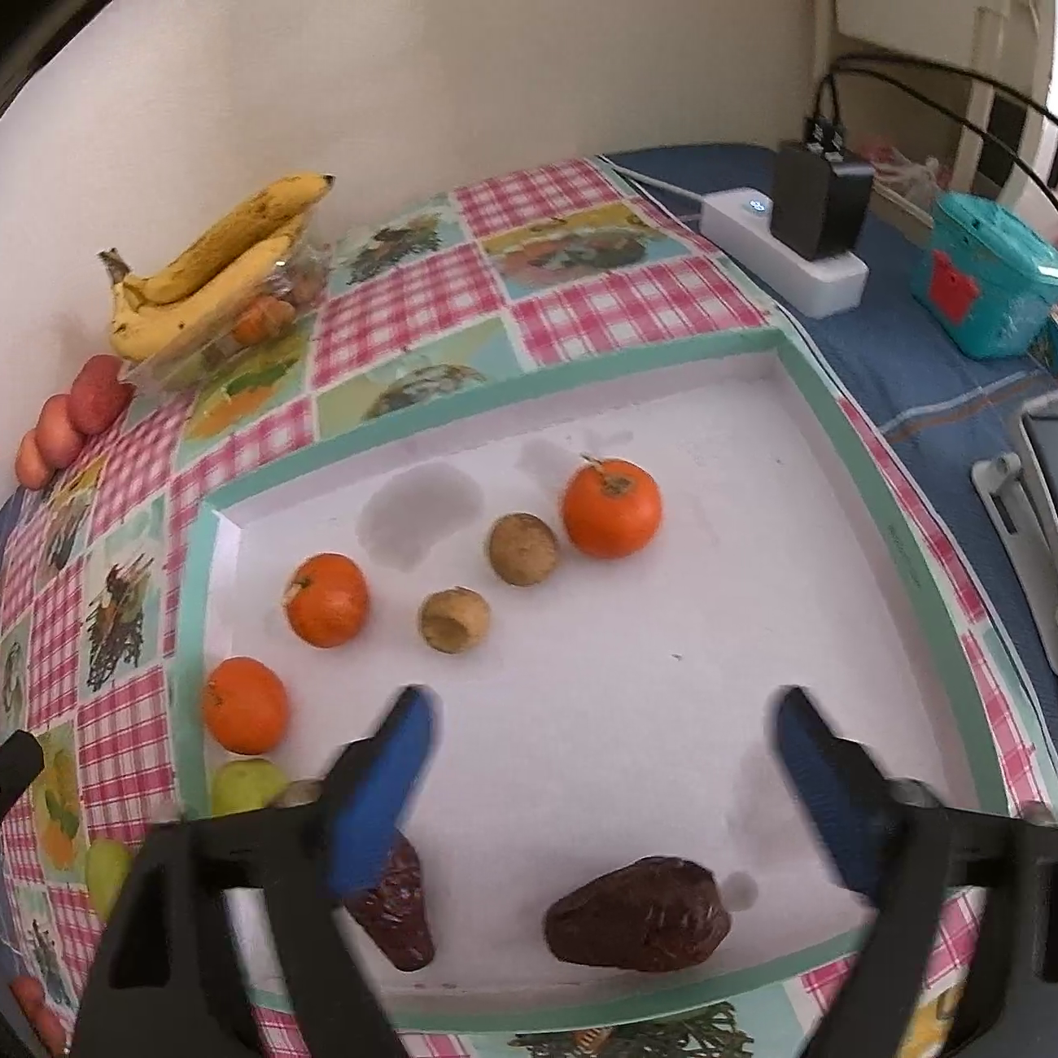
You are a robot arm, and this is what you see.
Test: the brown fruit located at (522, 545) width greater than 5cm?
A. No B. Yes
A

